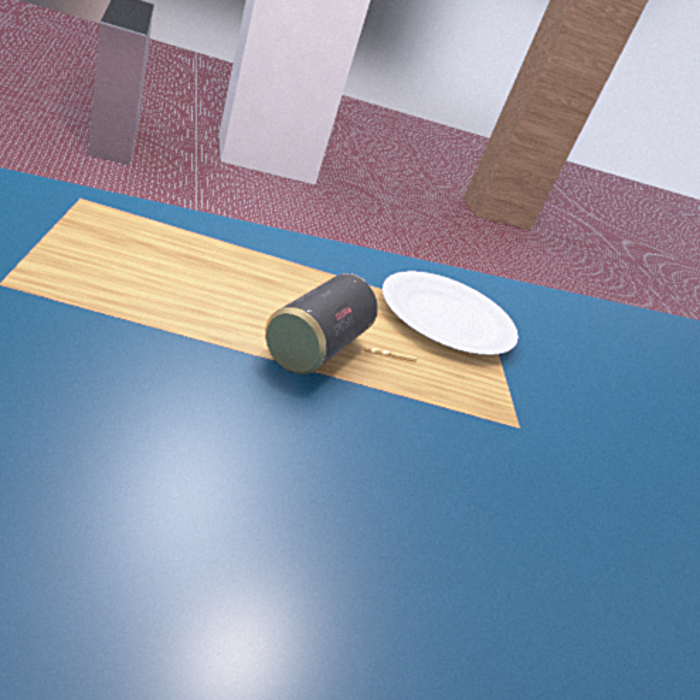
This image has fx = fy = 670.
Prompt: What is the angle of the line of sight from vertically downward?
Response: 59 degrees

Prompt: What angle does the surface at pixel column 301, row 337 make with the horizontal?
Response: 90 degrees

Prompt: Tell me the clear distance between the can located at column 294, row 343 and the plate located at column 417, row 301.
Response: 6.1 centimeters

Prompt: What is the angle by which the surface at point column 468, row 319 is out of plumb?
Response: 89 degrees

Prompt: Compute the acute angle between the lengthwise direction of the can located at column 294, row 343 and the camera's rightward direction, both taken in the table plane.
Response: 62 degrees

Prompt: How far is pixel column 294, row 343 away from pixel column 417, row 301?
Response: 26.4 centimeters

